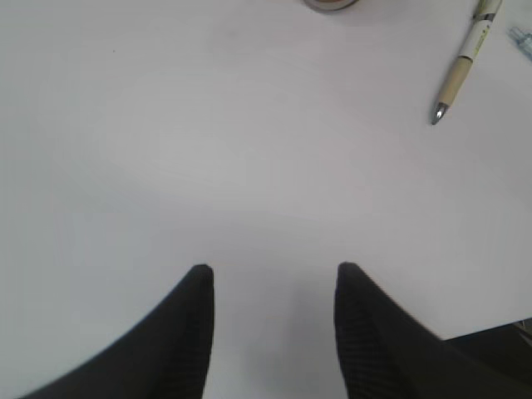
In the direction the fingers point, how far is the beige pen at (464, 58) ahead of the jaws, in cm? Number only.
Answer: 21.9
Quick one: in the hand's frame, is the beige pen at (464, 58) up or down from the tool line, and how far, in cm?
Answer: 5.1 up
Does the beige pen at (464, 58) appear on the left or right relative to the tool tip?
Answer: right
